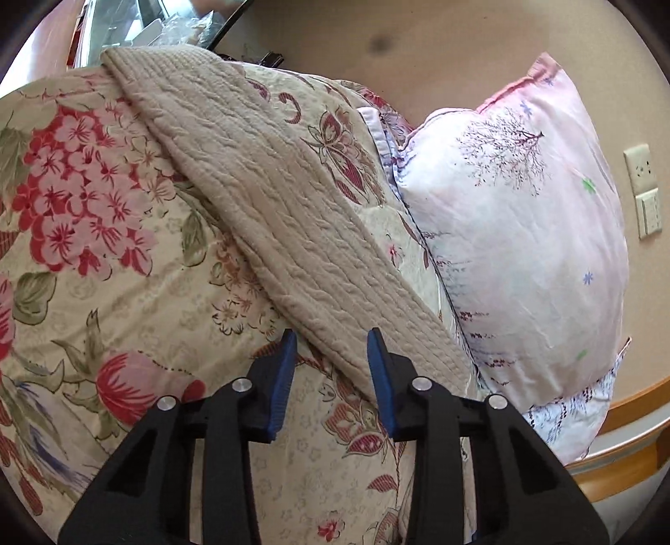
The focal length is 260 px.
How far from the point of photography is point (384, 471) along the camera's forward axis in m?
0.163

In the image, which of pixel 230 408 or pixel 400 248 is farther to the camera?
pixel 400 248

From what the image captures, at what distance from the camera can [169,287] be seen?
0.102 m

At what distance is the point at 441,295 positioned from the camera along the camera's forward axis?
0.303m

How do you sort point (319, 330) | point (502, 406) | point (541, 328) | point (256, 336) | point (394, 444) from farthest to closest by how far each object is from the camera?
point (541, 328) → point (394, 444) → point (319, 330) → point (256, 336) → point (502, 406)

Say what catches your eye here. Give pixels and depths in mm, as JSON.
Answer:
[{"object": "bedspread", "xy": [125, 293], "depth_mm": 84}, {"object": "sweater", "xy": [293, 234], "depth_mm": 159}]

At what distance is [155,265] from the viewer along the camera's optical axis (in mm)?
99

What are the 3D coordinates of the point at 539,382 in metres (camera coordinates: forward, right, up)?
(0.284, 0.328, -0.172)

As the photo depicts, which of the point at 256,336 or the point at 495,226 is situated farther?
the point at 495,226

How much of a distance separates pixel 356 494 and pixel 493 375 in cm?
29.3

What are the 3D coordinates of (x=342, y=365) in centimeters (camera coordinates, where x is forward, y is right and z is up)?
(15.9, 0.6, -5.9)

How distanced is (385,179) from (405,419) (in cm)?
26.8

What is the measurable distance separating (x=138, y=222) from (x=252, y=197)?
2.72 inches

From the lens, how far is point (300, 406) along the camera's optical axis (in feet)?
0.442

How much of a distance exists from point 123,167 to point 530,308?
38.9 centimetres

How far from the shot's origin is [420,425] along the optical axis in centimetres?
6.6

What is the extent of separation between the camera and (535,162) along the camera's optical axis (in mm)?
210

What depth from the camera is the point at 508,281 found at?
244 mm
